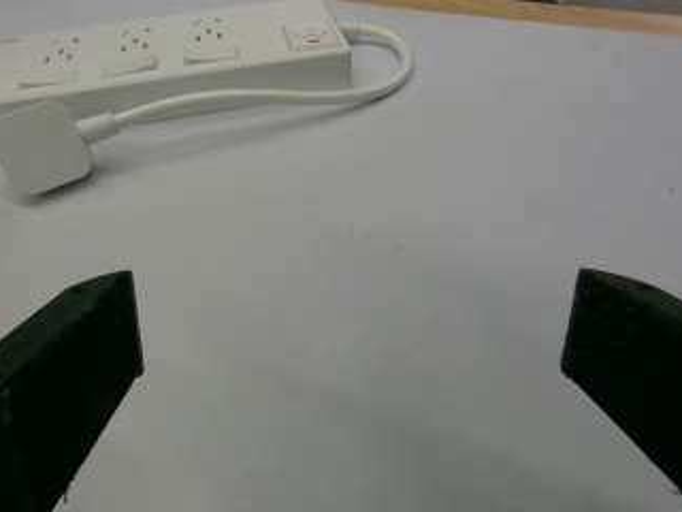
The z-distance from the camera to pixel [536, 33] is 0.319m.
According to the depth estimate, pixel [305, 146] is 0.235m from the camera.
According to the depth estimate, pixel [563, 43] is 0.306m from the camera.
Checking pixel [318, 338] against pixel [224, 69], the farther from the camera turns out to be pixel [224, 69].
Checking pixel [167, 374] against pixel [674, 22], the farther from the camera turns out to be pixel [674, 22].
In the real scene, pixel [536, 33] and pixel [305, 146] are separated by 0.195m, point to point.
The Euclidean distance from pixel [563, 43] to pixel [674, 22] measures 0.140m.
